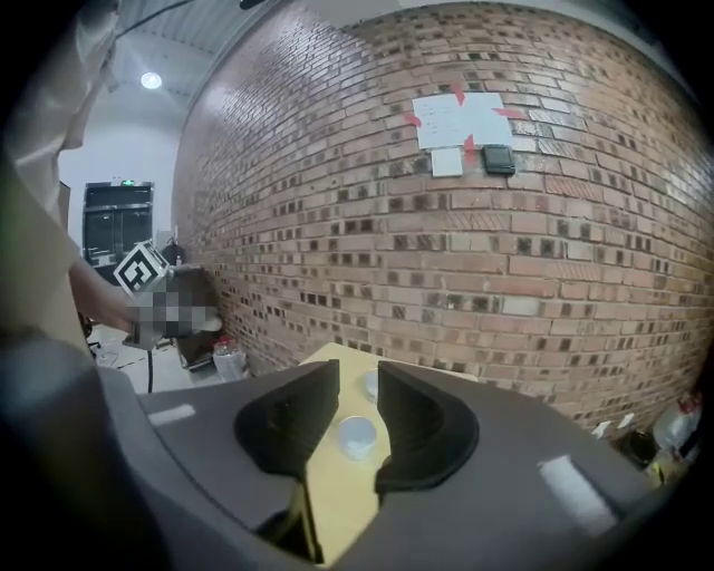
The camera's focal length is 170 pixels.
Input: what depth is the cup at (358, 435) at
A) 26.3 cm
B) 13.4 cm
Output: A) 26.3 cm
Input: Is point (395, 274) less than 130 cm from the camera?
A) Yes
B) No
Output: A) Yes
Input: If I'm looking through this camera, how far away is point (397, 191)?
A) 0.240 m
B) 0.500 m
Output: B) 0.500 m
